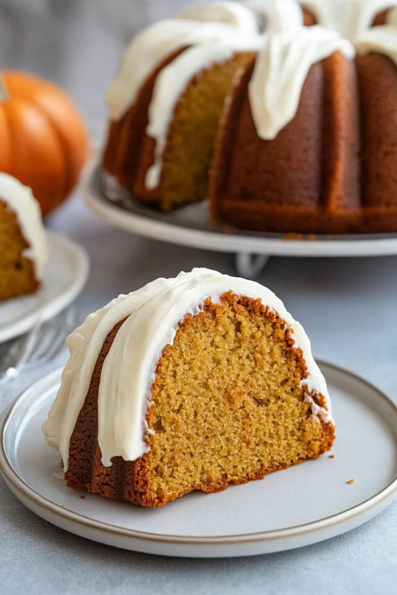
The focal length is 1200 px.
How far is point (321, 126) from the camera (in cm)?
57.7
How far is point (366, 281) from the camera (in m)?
0.625
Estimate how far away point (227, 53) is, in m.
0.621
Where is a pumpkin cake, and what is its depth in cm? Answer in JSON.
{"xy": [188, 392], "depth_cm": 42.6}
